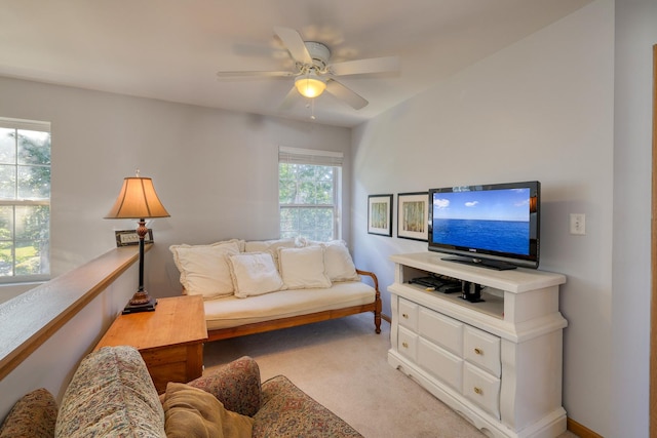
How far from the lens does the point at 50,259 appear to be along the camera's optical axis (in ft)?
8.89

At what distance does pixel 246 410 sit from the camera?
1252 mm

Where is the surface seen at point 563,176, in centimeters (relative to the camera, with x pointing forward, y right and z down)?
(180, 147, -26)

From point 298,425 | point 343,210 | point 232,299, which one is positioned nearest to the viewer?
point 298,425

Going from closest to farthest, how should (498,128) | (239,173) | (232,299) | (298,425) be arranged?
(298,425) < (498,128) < (232,299) < (239,173)

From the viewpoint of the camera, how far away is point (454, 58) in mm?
2232

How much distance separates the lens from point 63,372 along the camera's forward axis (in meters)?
1.13

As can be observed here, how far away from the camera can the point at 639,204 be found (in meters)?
1.51

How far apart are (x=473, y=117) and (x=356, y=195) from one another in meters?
1.88

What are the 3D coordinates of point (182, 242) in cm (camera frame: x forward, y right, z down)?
(320, -163, 26)

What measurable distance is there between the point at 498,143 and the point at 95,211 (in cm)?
370

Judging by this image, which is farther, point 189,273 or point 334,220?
point 334,220

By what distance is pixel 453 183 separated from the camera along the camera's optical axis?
8.41 feet

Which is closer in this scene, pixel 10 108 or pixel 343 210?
pixel 10 108

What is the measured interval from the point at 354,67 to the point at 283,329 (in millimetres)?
2667

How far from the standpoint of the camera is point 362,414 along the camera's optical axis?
1897 millimetres

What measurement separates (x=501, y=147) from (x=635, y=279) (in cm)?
112

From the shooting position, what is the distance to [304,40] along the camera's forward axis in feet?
6.46

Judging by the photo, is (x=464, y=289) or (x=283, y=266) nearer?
(x=464, y=289)

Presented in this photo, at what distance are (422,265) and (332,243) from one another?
1.52m

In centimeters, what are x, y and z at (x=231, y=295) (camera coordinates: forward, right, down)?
(282, -95, 76)

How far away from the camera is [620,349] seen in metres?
1.57

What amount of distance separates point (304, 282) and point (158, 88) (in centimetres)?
241
